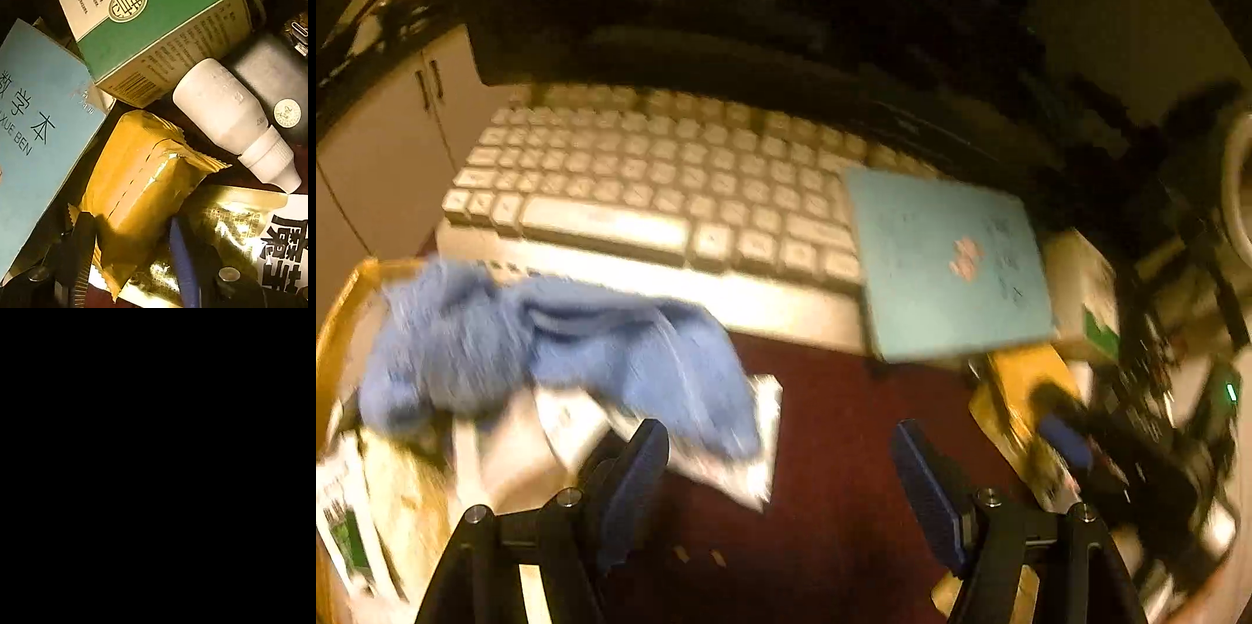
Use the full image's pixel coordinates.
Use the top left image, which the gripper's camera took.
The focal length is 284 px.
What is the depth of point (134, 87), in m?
0.119
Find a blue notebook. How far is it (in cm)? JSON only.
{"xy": [22, 148], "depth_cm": 16.6}
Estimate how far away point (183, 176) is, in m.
0.106
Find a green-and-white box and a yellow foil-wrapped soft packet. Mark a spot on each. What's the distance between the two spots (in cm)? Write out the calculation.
Green-and-white box: at (145, 4), depth ~ 10.0 cm
Yellow foil-wrapped soft packet: at (141, 174), depth ~ 10.9 cm
Gap in the image plane ~ 6.7 cm
Depth gap = 10.9 - 10.0 = 0.9 cm
Total distance = sqrt(gap in the image plane**2 + depth gap**2) = sqrt(6.7**2 + 0.9**2) = 6.8 cm
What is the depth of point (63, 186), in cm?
15.0
